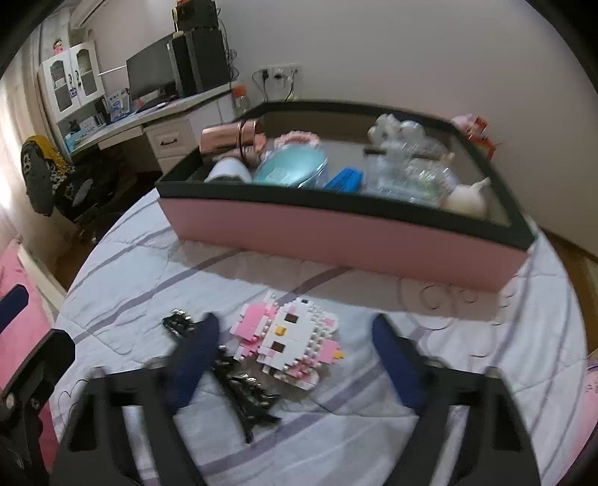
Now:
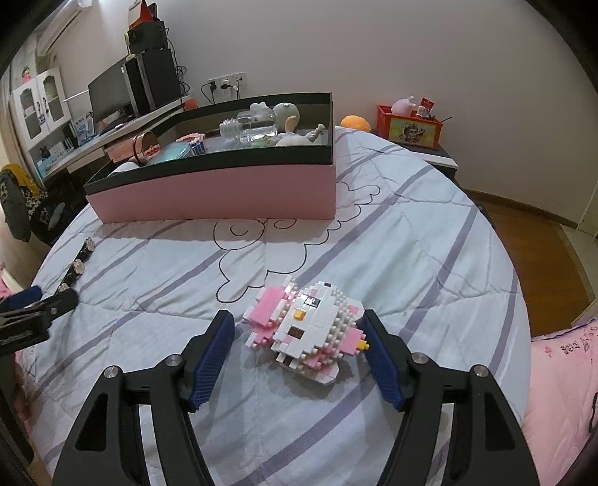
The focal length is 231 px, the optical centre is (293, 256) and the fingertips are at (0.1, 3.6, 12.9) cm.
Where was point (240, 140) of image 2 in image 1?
[404, 171]
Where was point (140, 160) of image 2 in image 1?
[247, 158]
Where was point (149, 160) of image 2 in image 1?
[261, 163]
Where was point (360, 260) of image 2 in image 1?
[525, 340]
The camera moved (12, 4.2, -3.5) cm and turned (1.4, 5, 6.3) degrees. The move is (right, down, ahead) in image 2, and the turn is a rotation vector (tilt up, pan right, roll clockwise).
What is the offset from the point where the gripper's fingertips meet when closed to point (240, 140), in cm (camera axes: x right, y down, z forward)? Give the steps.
Match in image 1: (404, 171)
Lens distortion: too large to triangulate
Depth by eye ≈ 20.2 cm
Right of the camera ≈ -5.2 cm
Down from the camera ≈ -11.4 cm
Offset = (right, down, depth) − fingertips = (-5.2, -11.4, 20.2) − (0.1, 3.6, 12.9) = (-5.3, -15.0, 7.3) cm
Between the fingers? no
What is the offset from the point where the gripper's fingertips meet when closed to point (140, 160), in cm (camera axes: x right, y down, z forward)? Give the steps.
Match in image 1: (247, 158)
Lens distortion: too large to triangulate
Depth by eye ≈ 21.4 cm
Right of the camera ≈ -18.4 cm
Down from the camera ≈ -11.5 cm
Offset = (right, down, depth) − fingertips = (-18.4, -11.5, 21.4) − (0.1, 3.6, 12.9) = (-18.5, -15.1, 8.5) cm
Between the fingers? no
